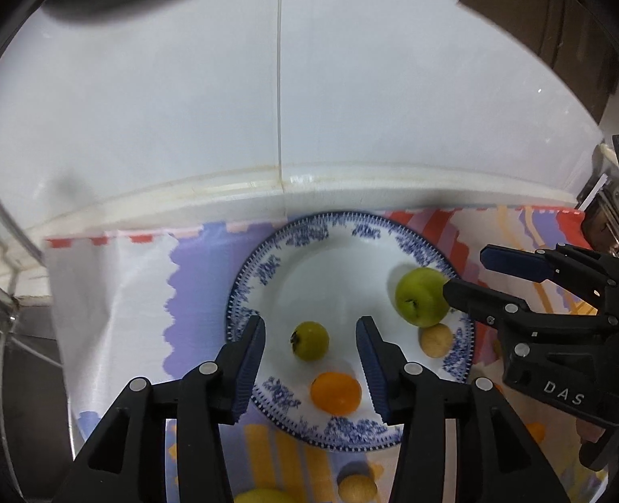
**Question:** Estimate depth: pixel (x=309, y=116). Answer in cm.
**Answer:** 17.9 centimeters

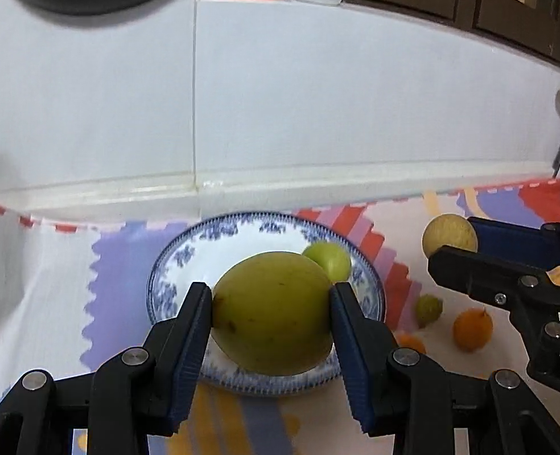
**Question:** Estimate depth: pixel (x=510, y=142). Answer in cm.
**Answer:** 48.5 centimeters

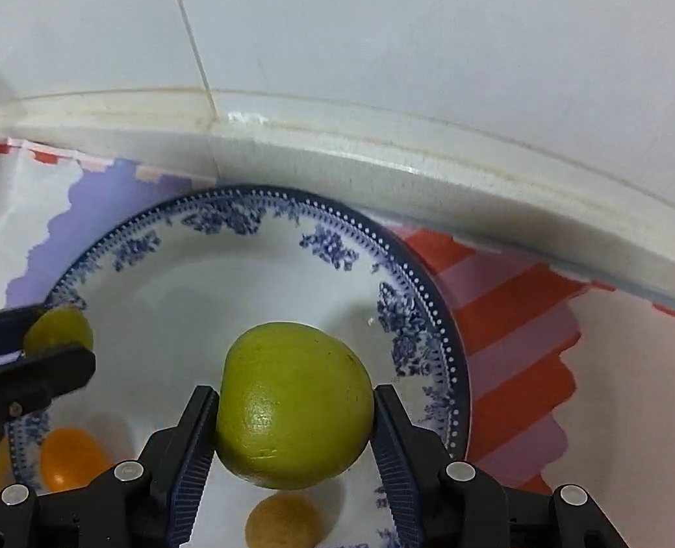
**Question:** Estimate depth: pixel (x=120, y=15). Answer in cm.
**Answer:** 14.9 centimeters

